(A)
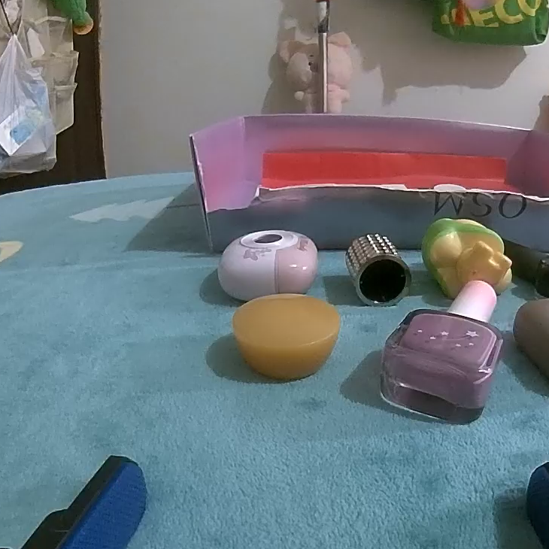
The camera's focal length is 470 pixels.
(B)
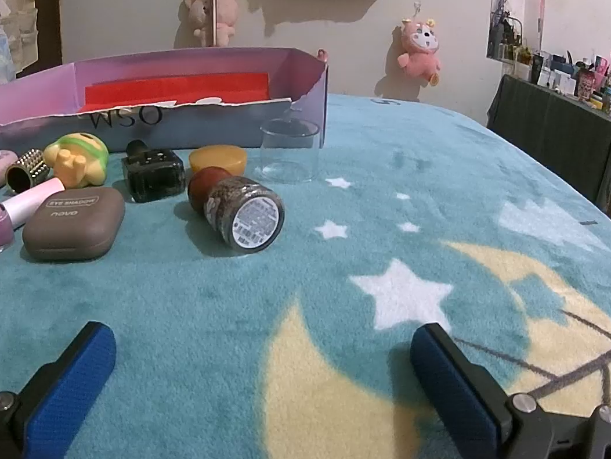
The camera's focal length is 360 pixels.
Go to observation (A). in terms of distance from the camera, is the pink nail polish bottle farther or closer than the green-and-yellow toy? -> Closer
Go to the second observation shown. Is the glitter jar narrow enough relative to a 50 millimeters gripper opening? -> Yes
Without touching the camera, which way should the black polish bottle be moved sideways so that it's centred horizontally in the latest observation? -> Right
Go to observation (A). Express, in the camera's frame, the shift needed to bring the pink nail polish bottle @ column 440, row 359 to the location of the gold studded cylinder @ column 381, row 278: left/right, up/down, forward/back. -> Left by 10 millimeters / up by 32 millimeters / forward by 70 millimeters
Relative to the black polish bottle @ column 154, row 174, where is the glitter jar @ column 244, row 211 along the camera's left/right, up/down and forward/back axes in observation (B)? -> Right by 54 millimeters / down by 23 millimeters / back by 44 millimeters
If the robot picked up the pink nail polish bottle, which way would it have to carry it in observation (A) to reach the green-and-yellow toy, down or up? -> Up
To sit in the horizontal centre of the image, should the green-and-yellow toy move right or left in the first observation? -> Left
